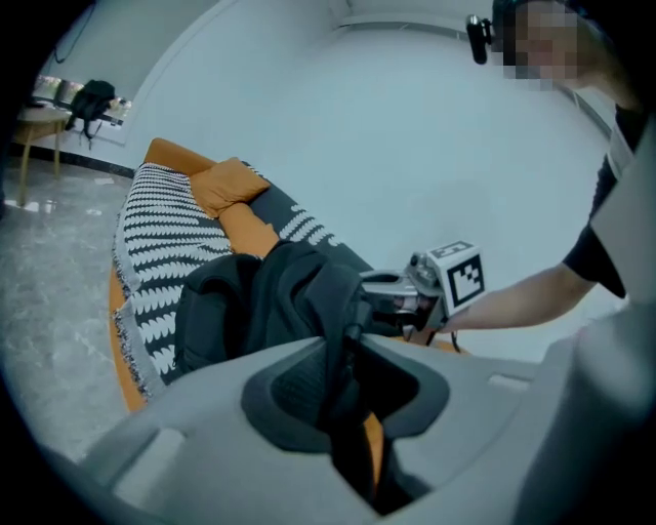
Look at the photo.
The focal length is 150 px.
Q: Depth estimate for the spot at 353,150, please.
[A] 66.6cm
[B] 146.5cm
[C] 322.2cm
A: A
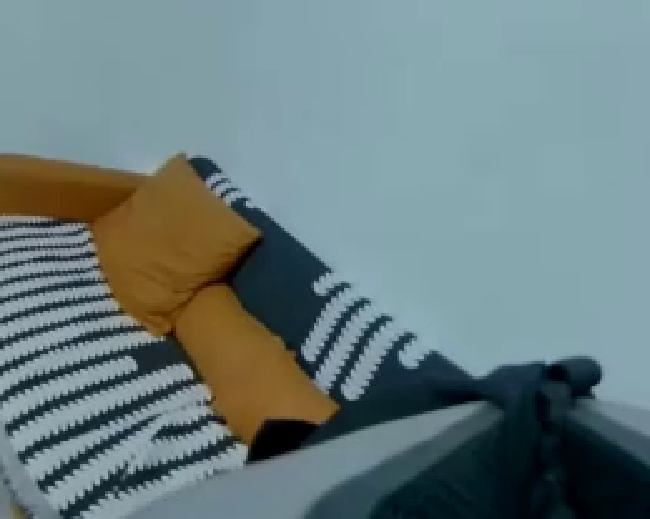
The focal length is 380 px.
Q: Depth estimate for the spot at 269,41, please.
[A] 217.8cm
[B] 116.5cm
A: B
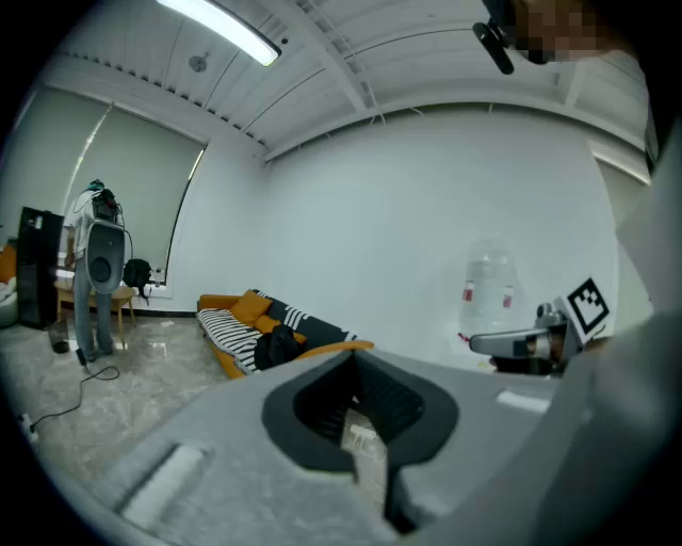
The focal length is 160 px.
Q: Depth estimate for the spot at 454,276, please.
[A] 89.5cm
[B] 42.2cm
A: A
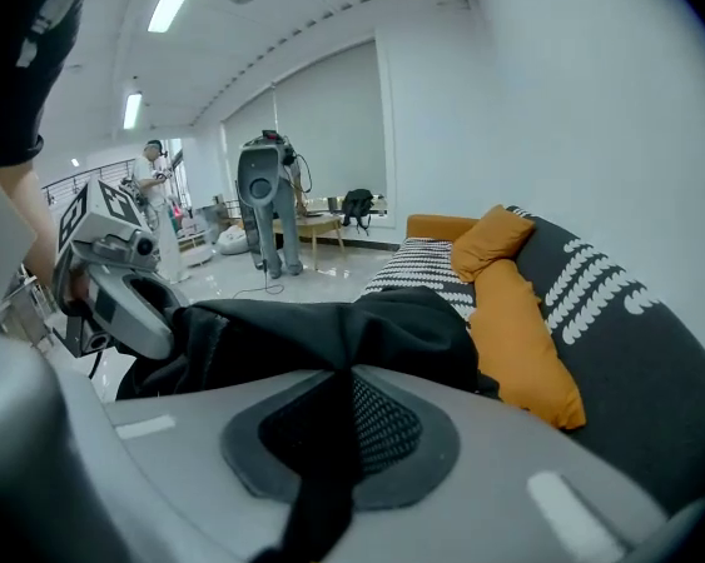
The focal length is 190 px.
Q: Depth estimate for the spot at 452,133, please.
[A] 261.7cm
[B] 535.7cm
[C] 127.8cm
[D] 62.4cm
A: C
